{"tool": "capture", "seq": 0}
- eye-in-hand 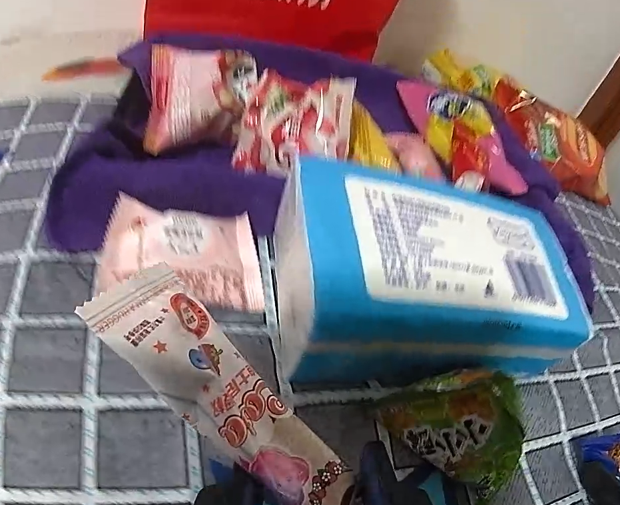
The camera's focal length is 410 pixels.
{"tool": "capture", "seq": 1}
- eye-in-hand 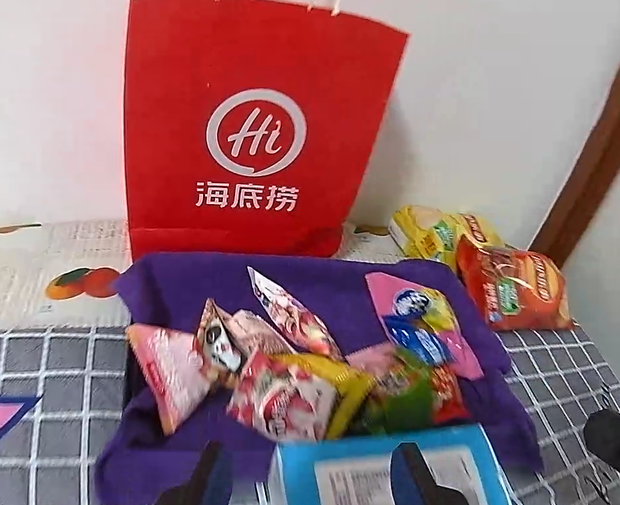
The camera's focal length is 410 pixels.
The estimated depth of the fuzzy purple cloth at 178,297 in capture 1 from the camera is 14.3in.
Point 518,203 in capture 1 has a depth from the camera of 25.7in.
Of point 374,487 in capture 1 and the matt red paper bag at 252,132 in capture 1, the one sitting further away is the matt red paper bag at 252,132 in capture 1.
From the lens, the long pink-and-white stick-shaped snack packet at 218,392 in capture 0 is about 3.9in away.
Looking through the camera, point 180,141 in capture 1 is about 13.0in away.
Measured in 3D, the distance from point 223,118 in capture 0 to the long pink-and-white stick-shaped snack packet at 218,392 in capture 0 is 7.3in.
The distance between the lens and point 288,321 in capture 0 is 6.8in.
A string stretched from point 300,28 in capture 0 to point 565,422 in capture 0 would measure 15.1in.
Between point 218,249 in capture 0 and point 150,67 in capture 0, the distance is 5.8in.
